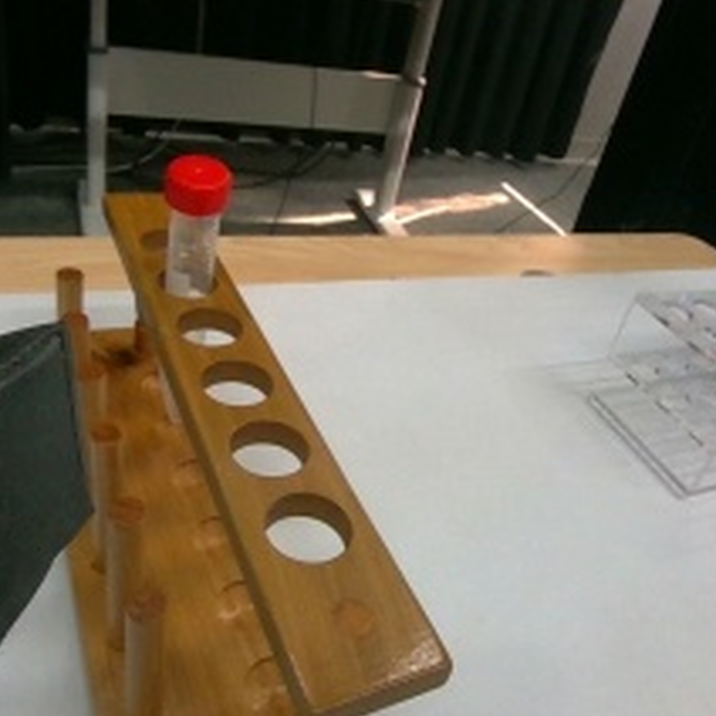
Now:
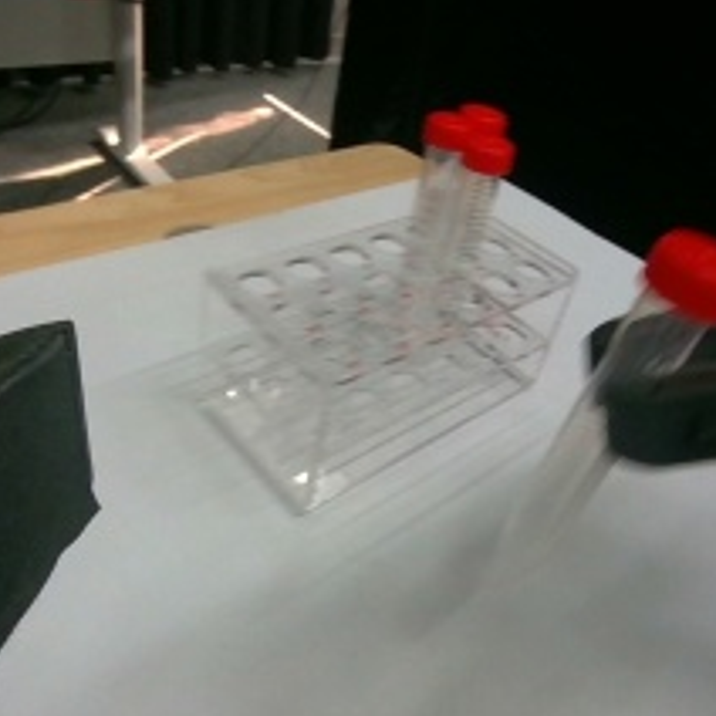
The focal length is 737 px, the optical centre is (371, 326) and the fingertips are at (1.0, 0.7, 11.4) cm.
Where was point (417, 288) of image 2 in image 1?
out of view
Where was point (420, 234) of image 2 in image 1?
out of view
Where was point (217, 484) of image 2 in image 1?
[612, 461]
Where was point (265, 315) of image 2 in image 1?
[692, 334]
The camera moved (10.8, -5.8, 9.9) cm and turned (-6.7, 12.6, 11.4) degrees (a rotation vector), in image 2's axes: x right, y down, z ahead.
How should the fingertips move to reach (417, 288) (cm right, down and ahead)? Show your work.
In image 1: out of view, so can't triangulate
Estimated depth ≈ 31.8 cm
Right of the camera = (x − centre x) × depth ÷ focal length = (417 − 371) × 31.8 ÷ 737 = 2.0 cm
Down from the camera = (y − centre y) × depth ÷ focal length = (288 − 326) × 31.8 ÷ 737 = -1.6 cm
Offset = (right, down, depth) − fingertips = (2.0, -1.6, 31.8) − (1.0, 0.7, 11.4) = (1.0, -2.3, 20.4) cm
Between the fingers? no
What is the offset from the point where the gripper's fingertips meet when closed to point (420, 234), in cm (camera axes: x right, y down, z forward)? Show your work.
In image 1: out of view, so can't triangulate
Estimated depth ≈ 34.9 cm
Right of the camera = (x − centre x) × depth ÷ focal length = (420 − 371) × 34.9 ÷ 737 = 2.3 cm
Down from the camera = (y − centre y) × depth ÷ focal length = (234 − 326) × 34.9 ÷ 737 = -4.4 cm
Offset = (right, down, depth) − fingertips = (2.3, -4.4, 34.9) − (1.0, 0.7, 11.4) = (1.3, -5.1, 23.5) cm
Between the fingers? no
